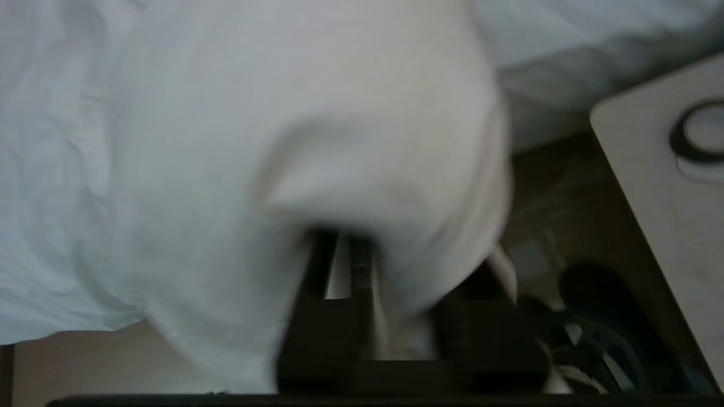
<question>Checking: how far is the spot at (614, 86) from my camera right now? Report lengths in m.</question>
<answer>0.406</answer>
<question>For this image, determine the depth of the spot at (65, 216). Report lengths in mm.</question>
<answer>482</answer>
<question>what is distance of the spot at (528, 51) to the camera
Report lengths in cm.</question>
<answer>36.3</answer>
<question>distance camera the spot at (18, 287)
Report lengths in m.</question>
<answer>0.617</answer>
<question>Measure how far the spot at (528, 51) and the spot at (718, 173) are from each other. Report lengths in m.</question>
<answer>0.201</answer>
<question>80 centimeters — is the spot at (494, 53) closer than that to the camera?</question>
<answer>Yes</answer>
